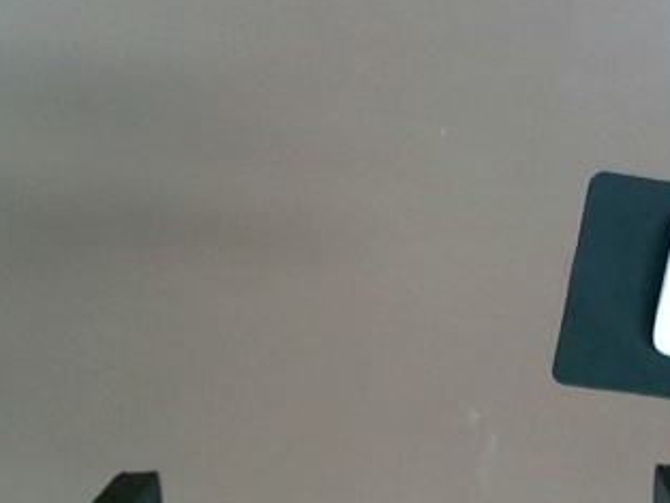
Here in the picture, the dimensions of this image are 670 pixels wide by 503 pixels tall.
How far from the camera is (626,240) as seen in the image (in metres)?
0.570

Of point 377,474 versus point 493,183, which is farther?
point 377,474

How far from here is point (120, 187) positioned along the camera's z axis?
59.8 centimetres

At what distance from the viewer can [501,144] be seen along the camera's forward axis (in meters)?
0.560

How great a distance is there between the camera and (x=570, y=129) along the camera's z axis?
552 mm

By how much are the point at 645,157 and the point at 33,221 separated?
0.428 meters

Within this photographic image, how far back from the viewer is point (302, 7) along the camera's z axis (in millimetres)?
548

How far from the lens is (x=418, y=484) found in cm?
64.1

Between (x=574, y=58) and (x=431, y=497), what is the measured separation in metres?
0.344

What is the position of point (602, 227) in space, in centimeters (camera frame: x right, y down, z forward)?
(18.9, -1.6, 56.9)

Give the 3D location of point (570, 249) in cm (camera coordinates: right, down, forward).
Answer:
(16.7, -0.1, 57.6)

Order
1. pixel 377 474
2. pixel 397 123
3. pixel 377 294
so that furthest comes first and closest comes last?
pixel 377 474 → pixel 377 294 → pixel 397 123

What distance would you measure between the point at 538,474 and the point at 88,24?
453 mm

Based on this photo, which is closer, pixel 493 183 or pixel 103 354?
pixel 493 183

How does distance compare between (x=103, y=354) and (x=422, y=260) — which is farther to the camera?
(x=103, y=354)

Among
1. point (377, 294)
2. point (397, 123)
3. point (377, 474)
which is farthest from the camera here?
point (377, 474)

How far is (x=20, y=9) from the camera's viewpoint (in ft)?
1.870

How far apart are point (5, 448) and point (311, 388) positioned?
22.9 centimetres

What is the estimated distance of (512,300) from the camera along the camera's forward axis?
592mm

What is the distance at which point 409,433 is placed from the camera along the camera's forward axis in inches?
24.80

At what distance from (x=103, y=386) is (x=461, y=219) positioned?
0.939 ft

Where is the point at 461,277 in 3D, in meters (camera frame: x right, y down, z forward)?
(0.091, 0.018, 0.591)

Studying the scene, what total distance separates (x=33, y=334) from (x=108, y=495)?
509mm
